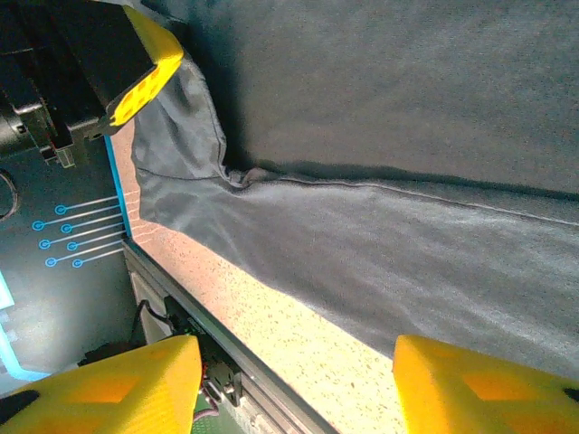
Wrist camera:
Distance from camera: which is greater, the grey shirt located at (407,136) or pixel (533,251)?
the grey shirt located at (407,136)
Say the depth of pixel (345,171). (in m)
around 0.210 m
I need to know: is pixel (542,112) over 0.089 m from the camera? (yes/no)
yes
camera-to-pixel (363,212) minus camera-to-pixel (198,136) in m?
around -0.094 m
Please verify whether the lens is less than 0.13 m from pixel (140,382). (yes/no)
yes
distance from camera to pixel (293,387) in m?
around 0.337 m
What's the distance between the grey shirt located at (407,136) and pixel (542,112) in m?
around 0.056 m
